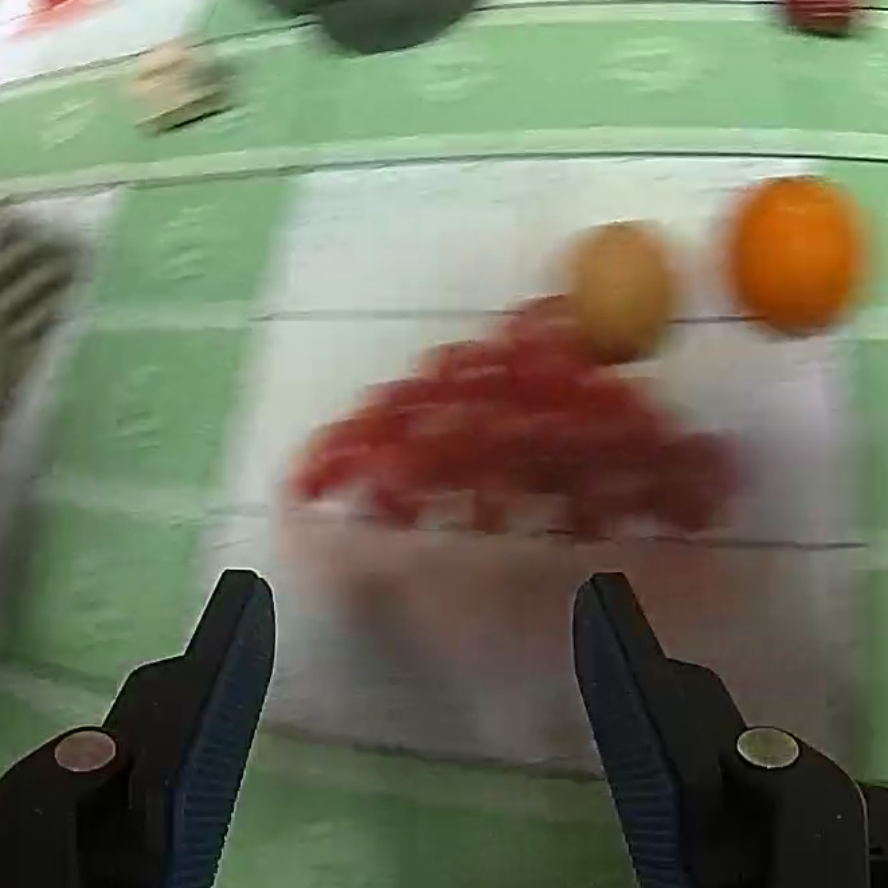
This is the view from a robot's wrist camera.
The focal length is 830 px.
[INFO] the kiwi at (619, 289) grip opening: 23 mm
